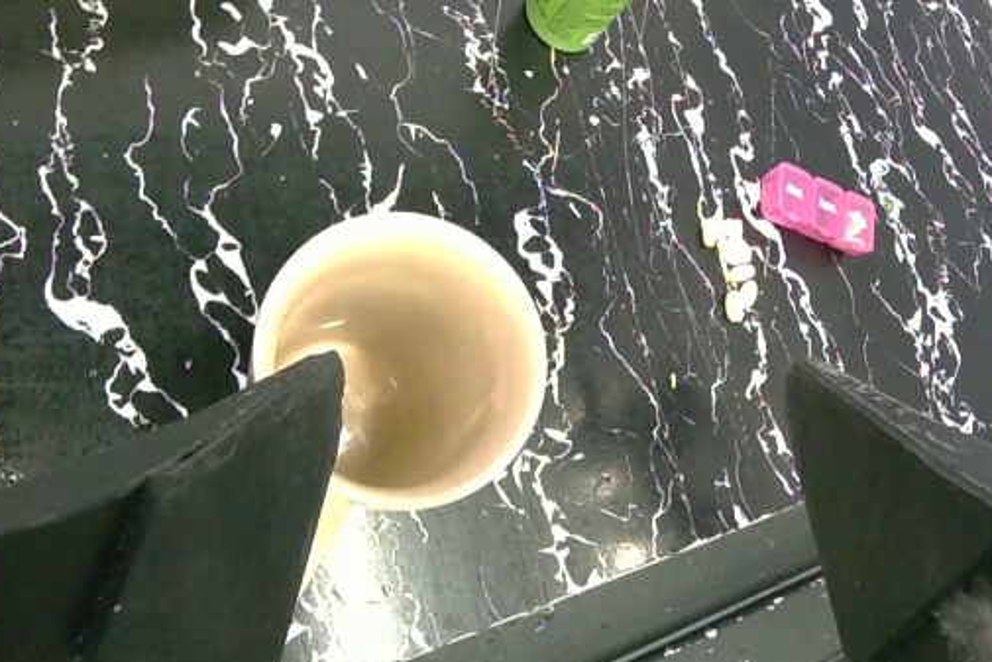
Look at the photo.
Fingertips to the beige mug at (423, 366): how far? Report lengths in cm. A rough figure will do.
19 cm

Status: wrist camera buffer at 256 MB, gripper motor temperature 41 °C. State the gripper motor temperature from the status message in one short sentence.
The gripper motor temperature is 41 °C.

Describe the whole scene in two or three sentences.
A cream-coloured mug sits on a shiny black surface with white marble-like veins, between the two dark jaws of a gripper. To the right are a few small pale pieces and a pink case with three compartments. The bottom of a green container shows at the top edge.

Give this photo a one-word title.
Countertop

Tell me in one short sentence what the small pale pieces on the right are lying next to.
They are lying next to the pink three-compartment case.

